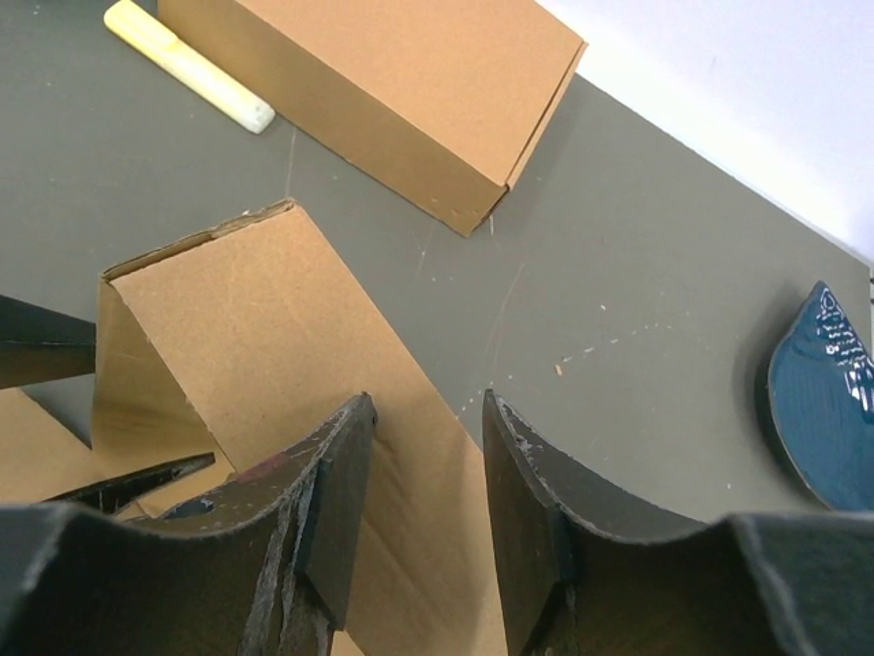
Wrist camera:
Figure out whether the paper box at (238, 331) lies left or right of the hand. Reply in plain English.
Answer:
In this image, the paper box at (238, 331) sits on the gripper's left.
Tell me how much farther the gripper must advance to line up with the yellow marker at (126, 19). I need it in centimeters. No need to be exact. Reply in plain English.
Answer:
The fingertips would come level with the yellow marker at (126, 19) after a forward move of 29 centimeters.
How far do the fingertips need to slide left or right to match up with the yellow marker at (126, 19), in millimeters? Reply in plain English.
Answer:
Laterally, the yellow marker at (126, 19) lies away from the gripper tips by 195 millimeters left.
